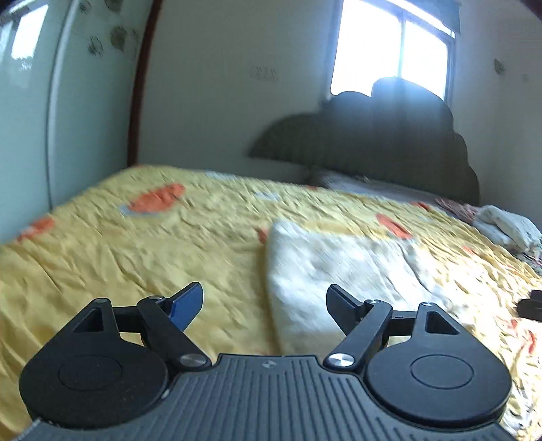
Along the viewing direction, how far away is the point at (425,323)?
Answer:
7.3cm
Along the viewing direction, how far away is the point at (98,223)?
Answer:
34.2cm
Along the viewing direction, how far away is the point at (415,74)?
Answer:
135.7cm
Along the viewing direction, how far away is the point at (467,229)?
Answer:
71.9cm
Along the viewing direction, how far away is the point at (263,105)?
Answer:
135.5cm
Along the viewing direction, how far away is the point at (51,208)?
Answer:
65.6cm
